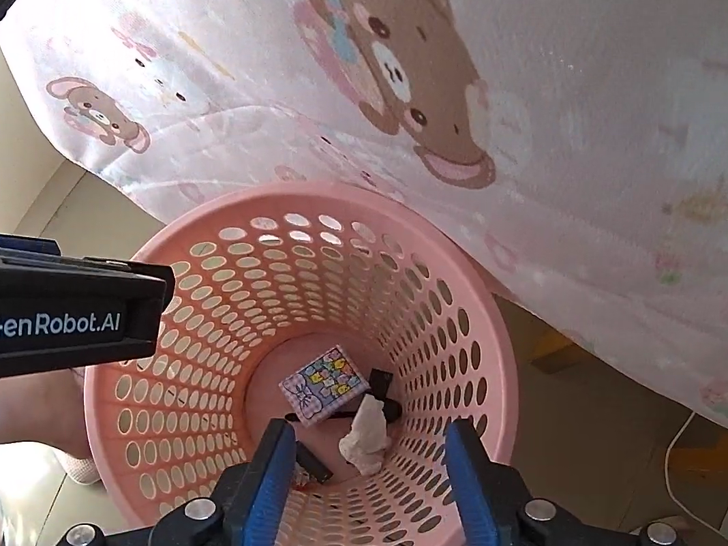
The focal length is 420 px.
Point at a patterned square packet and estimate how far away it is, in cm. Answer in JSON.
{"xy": [323, 384], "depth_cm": 40.0}
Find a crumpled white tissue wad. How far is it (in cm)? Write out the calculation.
Pixel: (367, 433)
Endpoints: (354, 466), (383, 412)
Size in pixels = sqrt((383 - 354)**2 + (466 - 412)**2) = 61 px
Real size ~ 6.1 cm
Distance = focal length * real size / size in pixels = 420 * 6.1 / 61 = 42.0 cm
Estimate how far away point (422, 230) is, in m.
0.23
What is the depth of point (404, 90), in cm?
9.6
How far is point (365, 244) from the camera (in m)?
0.27
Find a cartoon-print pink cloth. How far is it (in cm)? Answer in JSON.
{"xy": [609, 101], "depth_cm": 5.8}
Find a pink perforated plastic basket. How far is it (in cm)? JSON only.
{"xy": [440, 517], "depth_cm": 21.9}
